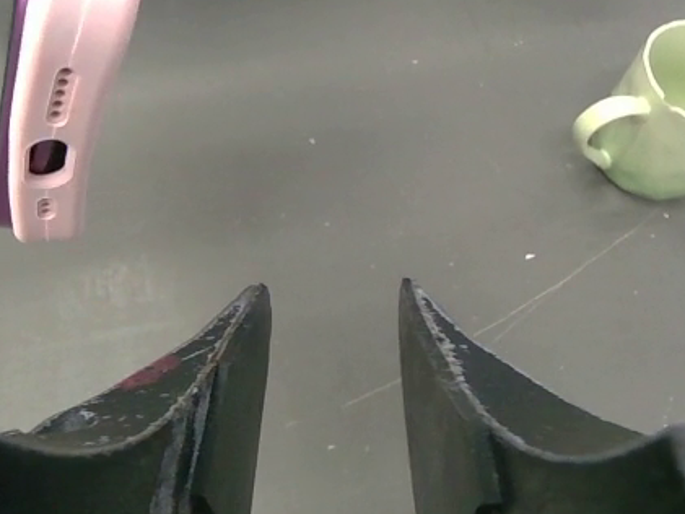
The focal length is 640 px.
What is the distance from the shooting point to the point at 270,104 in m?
0.43

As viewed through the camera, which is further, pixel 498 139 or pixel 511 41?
pixel 511 41

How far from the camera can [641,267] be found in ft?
1.34

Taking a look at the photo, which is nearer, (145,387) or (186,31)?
(145,387)

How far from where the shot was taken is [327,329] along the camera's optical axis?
371 millimetres

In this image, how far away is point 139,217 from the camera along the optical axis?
15.33 inches

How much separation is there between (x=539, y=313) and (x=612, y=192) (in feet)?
0.36

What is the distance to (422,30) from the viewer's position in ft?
1.57

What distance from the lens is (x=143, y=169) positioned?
404 millimetres

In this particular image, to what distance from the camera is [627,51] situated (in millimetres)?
490

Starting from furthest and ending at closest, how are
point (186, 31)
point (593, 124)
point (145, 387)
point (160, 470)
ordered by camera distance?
point (186, 31), point (593, 124), point (145, 387), point (160, 470)

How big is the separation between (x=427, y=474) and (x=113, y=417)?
52mm

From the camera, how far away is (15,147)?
9.2 cm

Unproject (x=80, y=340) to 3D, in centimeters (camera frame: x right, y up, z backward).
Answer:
(-14.4, -4.6, -35.5)

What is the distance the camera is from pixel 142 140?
16.25 inches

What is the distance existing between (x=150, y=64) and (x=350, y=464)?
0.30 meters

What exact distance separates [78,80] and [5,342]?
0.31 meters

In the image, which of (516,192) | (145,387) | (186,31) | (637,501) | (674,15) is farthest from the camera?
(674,15)

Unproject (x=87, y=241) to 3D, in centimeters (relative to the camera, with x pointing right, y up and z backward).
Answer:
(-15.2, 0.9, -38.0)

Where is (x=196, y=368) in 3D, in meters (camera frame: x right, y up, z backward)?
(-0.022, -0.016, -0.096)

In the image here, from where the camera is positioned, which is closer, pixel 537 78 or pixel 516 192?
pixel 516 192

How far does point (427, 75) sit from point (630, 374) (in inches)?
9.59

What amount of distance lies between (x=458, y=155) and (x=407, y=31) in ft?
0.38
